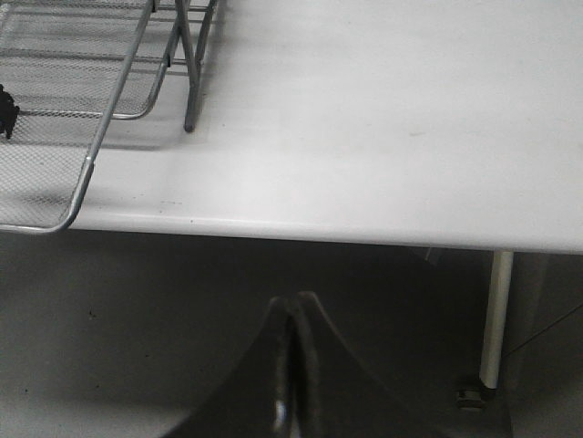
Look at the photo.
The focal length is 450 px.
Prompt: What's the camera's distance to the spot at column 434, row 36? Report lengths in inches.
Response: 22.4 in

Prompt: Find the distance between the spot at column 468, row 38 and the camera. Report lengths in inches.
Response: 22.3 in

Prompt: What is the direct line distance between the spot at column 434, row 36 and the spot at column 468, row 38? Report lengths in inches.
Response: 1.6 in

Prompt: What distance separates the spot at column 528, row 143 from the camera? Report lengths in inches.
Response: 18.8 in

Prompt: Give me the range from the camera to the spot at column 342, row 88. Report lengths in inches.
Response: 20.5 in

